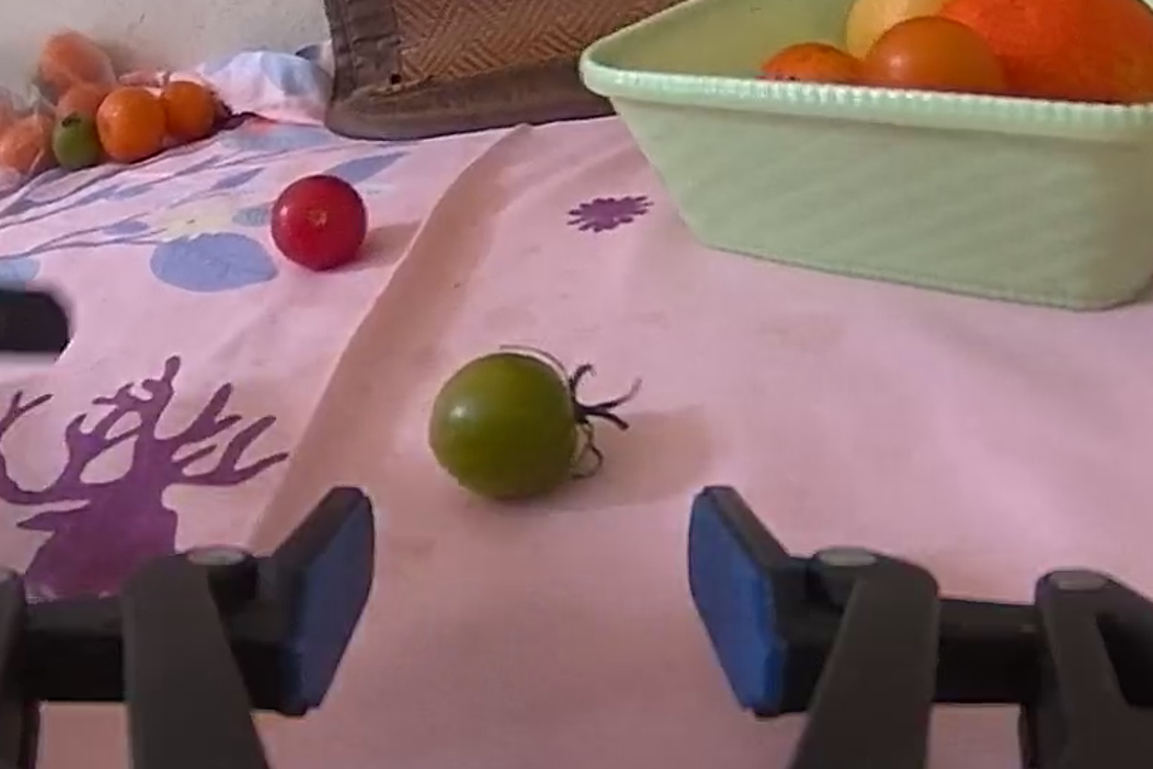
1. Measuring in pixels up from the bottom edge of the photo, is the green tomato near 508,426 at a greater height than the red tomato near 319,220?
no
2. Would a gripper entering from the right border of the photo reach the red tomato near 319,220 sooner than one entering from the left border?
no
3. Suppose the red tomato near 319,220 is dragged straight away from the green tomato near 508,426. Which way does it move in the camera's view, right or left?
left
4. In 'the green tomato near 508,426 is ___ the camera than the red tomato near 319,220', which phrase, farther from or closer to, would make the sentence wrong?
farther from
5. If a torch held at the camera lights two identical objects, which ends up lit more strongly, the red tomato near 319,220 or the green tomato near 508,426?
the green tomato
